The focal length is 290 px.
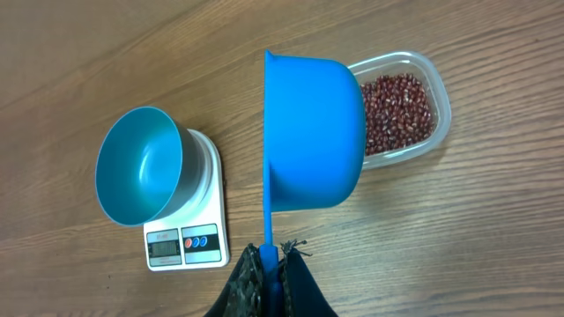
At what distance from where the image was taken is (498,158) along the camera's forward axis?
0.312 m

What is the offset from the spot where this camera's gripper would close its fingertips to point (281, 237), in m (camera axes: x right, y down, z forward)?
(0.003, 0.076, 0.301)

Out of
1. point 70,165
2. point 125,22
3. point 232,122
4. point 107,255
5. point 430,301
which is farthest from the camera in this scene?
point 70,165

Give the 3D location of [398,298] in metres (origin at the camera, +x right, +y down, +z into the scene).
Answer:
(0.137, 0.162, 0.326)

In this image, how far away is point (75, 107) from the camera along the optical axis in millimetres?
653

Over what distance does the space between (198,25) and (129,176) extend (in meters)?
0.306

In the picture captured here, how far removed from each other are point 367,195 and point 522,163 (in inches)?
6.47

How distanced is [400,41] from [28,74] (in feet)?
2.700

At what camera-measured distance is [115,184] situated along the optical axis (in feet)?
1.440

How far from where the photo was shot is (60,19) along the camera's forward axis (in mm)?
547

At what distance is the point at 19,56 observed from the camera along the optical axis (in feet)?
2.039

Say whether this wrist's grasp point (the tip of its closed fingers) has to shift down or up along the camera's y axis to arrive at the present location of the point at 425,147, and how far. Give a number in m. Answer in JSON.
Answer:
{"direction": "up", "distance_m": 0.045}

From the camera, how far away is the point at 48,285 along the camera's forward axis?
57.4 centimetres

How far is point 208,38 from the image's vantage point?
1.717 feet

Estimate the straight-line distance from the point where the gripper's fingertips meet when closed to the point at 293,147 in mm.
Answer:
39

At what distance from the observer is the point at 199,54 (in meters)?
0.525

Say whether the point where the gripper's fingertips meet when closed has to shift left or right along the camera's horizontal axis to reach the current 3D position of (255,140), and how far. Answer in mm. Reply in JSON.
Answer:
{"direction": "left", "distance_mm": 37}

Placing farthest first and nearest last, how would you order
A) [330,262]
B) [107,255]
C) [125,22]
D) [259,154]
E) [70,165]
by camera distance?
[70,165] → [125,22] → [107,255] → [259,154] → [330,262]

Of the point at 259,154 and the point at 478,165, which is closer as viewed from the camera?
the point at 478,165

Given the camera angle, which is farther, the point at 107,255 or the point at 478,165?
the point at 107,255

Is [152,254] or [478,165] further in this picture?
[152,254]

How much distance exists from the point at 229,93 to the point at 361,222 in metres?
0.292

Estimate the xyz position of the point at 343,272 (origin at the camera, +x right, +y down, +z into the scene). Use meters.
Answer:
(0.079, 0.144, 0.355)

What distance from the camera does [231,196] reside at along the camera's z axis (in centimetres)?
44.1

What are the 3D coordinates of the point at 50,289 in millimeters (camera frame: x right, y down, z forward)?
(-460, 265, 569)

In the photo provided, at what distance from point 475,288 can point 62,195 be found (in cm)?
74.7

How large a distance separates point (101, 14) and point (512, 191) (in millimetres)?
712
